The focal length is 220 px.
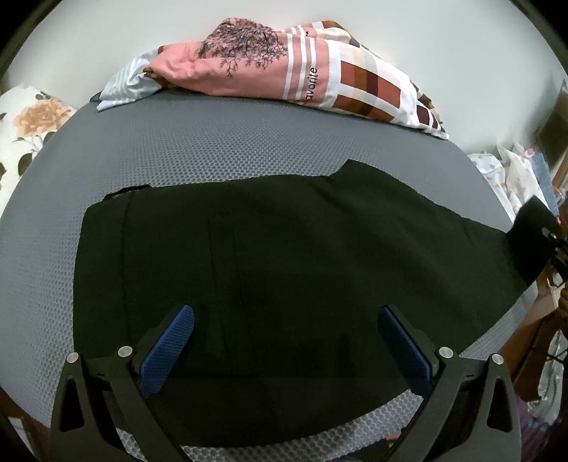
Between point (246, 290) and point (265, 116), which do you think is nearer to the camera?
point (246, 290)

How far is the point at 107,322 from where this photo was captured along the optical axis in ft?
0.315

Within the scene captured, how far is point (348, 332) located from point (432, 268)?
12.5 centimetres

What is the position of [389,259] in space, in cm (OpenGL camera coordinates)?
(9.1, -1.7, -17.3)

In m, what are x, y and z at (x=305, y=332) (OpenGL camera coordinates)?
(0.013, -0.058, -0.129)

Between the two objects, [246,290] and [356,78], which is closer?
[246,290]

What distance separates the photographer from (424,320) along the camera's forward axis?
155mm

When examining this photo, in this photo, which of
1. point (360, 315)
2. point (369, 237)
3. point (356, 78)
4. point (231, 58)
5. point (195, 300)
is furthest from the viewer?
point (356, 78)

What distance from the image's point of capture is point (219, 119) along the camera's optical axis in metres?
0.274

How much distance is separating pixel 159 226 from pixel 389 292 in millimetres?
182

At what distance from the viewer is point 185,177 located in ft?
0.657

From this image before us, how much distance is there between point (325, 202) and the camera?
0.184m

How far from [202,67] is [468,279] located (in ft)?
1.651

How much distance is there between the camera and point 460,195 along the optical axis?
0.322 metres

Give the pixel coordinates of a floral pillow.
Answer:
(25, 124)

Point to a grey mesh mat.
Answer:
(199, 149)

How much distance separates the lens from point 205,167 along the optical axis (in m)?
0.213

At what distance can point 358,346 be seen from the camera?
5.10 inches

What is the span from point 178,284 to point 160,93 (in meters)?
0.411
